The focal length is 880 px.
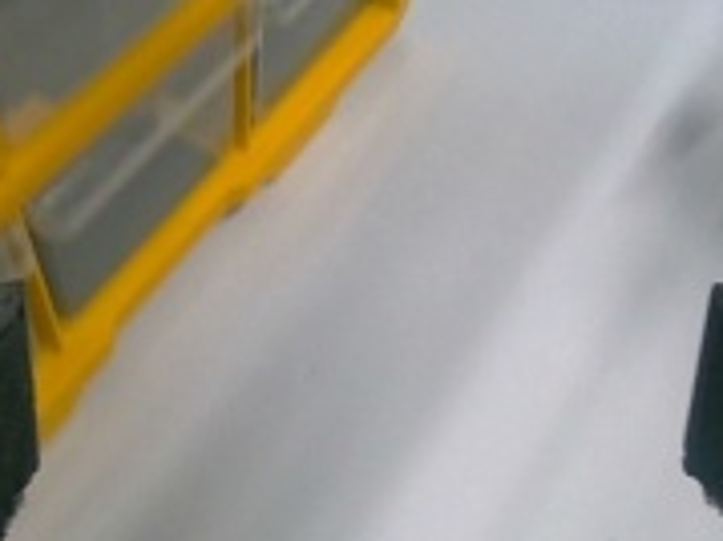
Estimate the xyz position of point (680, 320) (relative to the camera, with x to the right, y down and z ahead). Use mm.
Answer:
(137, 22, 390)

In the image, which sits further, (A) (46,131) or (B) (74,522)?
(B) (74,522)

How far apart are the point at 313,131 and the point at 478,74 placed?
100 millimetres

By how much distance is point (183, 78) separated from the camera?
0.292m

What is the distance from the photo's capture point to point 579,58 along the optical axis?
47.9cm

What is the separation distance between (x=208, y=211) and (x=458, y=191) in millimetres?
123

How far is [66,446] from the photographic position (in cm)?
31.9

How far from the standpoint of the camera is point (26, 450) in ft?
0.295

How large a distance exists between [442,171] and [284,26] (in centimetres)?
10.5

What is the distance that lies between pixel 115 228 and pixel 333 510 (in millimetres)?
130

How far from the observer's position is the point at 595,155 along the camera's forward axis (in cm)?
44.1

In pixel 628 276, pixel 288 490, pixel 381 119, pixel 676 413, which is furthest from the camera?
pixel 381 119

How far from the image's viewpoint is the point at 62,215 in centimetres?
25.5

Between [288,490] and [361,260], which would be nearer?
[288,490]

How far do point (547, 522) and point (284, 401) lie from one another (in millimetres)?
108

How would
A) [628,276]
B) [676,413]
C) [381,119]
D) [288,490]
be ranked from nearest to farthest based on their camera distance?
[288,490], [676,413], [628,276], [381,119]

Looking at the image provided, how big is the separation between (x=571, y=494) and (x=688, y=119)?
0.222m

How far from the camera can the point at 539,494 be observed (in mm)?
336

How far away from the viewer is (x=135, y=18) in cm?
26.1

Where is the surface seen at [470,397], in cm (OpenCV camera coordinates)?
(4.3, 5.1, 35.6)

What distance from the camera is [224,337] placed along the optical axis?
1.173 ft

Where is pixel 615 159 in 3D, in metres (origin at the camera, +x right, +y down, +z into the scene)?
(0.123, -0.054, 0.441)
